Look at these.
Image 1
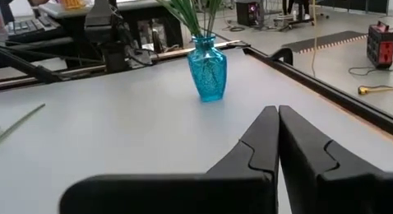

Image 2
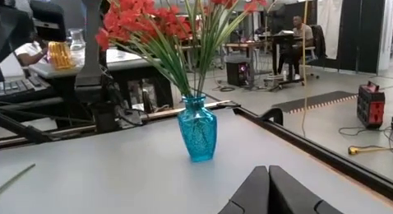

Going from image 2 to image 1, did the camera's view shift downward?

yes

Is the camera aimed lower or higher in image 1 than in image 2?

lower

